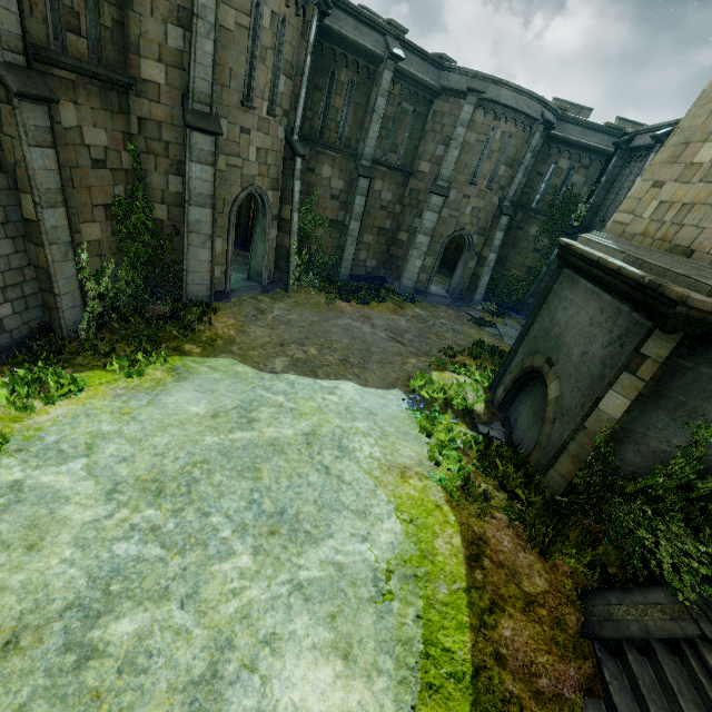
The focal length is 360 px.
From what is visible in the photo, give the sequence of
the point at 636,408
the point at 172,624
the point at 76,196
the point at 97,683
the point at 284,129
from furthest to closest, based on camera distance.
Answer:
1. the point at 284,129
2. the point at 76,196
3. the point at 636,408
4. the point at 172,624
5. the point at 97,683

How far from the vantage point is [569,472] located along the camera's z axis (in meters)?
7.17

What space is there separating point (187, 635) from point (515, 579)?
4963 mm

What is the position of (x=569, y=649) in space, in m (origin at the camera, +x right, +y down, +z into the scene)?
(3.18, 4.37, 5.31)

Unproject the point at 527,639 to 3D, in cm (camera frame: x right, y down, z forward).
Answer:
(253, 417, 525)

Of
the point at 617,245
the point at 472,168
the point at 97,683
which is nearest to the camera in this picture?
the point at 97,683

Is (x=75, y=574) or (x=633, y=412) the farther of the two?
(x=633, y=412)

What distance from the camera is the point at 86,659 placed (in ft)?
12.5

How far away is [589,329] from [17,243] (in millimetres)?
12328

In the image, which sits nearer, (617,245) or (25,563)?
(25,563)

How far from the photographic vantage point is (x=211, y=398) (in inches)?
320

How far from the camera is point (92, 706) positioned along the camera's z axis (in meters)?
3.57

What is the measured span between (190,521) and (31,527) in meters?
1.92

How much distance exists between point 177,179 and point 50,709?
11622 mm

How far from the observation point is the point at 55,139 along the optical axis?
24.0 feet

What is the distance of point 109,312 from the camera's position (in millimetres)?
9391

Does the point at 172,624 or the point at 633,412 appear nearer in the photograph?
the point at 172,624

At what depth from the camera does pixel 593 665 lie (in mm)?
5230

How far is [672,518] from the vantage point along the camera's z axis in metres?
6.56

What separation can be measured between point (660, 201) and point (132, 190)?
13150 millimetres

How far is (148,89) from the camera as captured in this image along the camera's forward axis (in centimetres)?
955

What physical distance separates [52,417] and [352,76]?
1576 centimetres

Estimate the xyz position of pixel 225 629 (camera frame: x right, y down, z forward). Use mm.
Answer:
(-1591, 3323, 4332)
